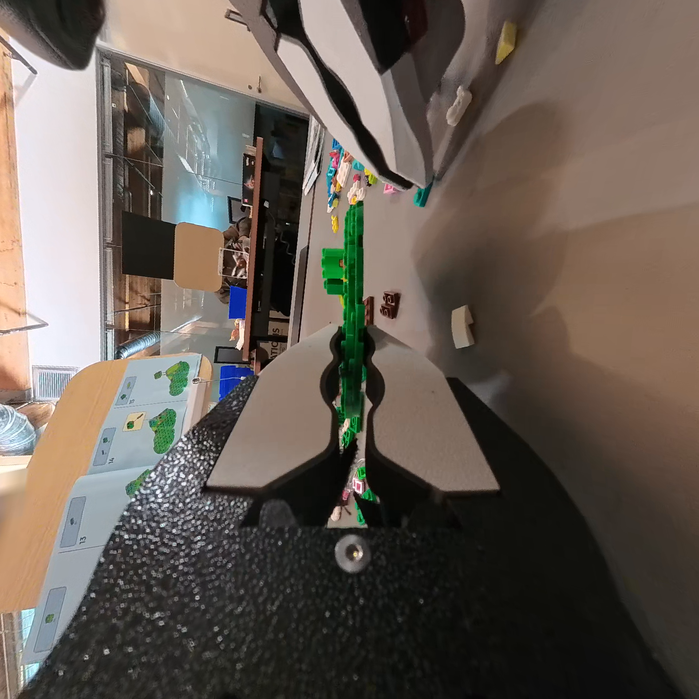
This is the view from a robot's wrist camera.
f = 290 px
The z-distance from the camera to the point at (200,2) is 3085 mm.
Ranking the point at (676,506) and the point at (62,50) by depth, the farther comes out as the point at (62,50).
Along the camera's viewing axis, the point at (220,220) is 3560 mm out.
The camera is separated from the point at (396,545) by 50 mm.
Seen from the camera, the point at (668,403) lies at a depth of 64 mm.
